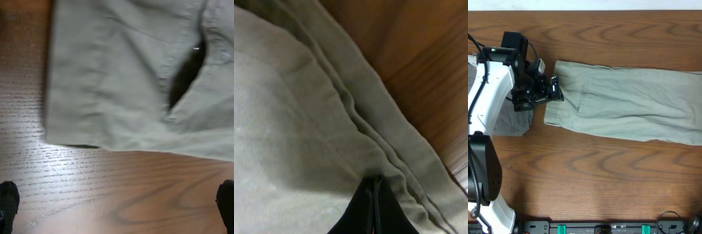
Operator: If the end effector travels 3.4 cm straight along where it's pointed, does it stop short of the khaki shorts at pixel column 247, row 111?
Robot: Nope
Operator: Say the move that gets the fingers lined up with the khaki shorts at pixel column 247, row 111. Answer in cm. Round it.
Robot: left 6, up 3
